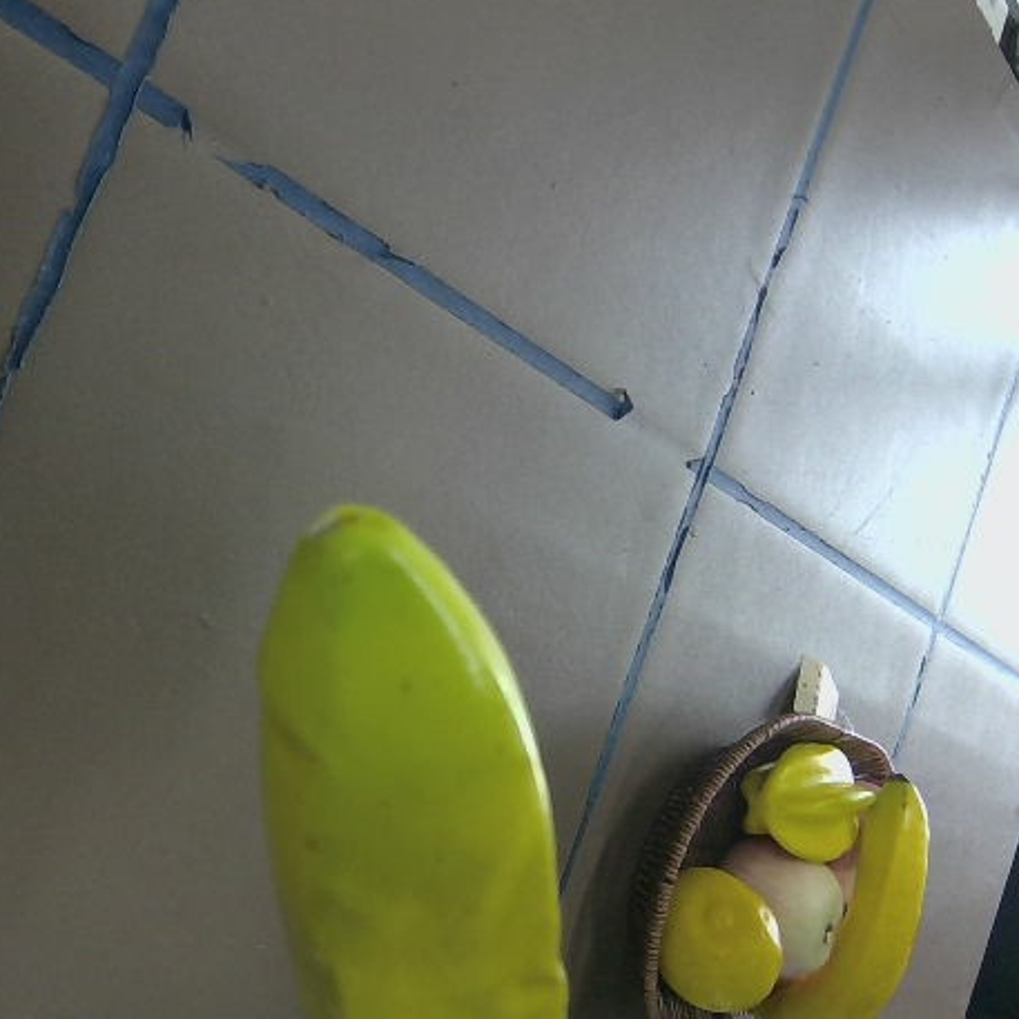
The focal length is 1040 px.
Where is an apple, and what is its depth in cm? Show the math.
Position in the image: (803, 895)
Endpoints: (761, 837), (825, 959)
Size in pixels = √((825 - 761)² + (959 - 837)²) = 138 px
Actual size ≈ 8.2 cm
Depth = focal length · actual size / size in pixels = 1040 · 8.2 / 138 = 61.8 cm
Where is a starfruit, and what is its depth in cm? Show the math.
Position in the image: (808, 801)
Endpoints: (754, 772), (857, 821)
Size in pixels = √((857 - 754)² + (821 - 772)²) = 114 px
Actual size ≈ 7.4 cm
Depth = focal length · actual size / size in pixels = 1040 · 7.4 / 114 = 67.5 cm
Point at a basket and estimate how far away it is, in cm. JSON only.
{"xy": [699, 823], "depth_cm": 59.2}
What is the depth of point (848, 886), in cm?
66.1
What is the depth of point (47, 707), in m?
0.367
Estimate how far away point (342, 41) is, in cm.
39.8
